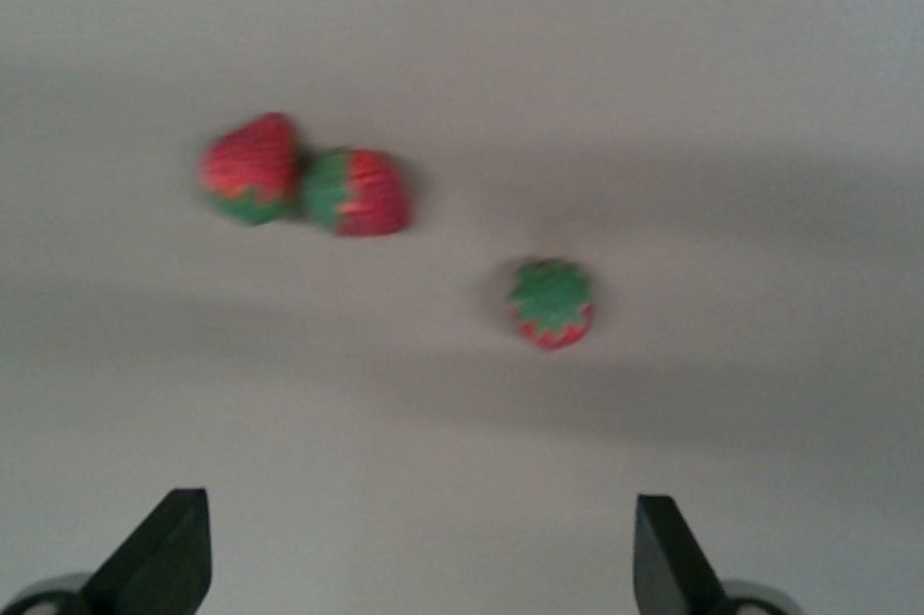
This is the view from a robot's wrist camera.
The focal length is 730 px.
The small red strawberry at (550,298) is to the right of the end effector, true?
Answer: yes
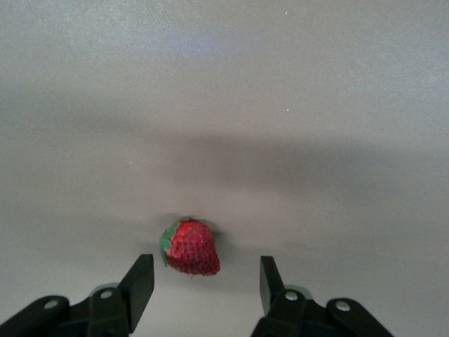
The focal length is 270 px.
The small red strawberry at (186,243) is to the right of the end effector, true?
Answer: no
